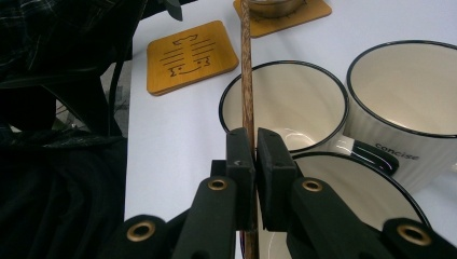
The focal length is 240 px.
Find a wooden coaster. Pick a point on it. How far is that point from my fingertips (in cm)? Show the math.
Where the fingertips would meet: pixel (247, 143), depth ≈ 11.2 cm
Wooden coaster: pixel (191, 56), depth ≈ 37.2 cm
Forward = object depth − fingertip depth = 37.2 − 11.2 = 26.0 cm
Right of the fingertips ≈ -6.8 cm
Down from the fingertips ≈ -12.2 cm
Straight-line distance = √(forward² + right² + down²) = √(26.0² + (-6.8)² + (-12.2)²) = 29.5 cm
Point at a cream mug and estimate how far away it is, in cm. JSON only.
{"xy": [402, 73], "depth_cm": 18.5}
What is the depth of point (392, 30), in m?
0.32
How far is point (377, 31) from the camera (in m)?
0.33
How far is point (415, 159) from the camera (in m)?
0.14
